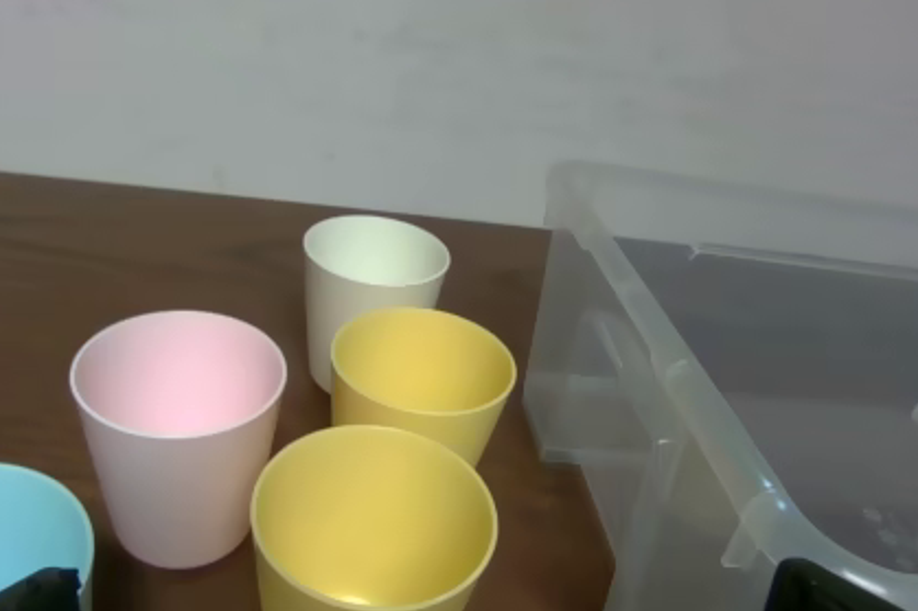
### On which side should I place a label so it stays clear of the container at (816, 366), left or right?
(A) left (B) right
A

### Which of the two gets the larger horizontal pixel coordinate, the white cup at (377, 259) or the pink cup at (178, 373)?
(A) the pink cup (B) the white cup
B

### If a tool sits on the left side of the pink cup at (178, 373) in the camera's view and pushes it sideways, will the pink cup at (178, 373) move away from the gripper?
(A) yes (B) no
B

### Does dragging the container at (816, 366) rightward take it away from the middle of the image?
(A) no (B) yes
B

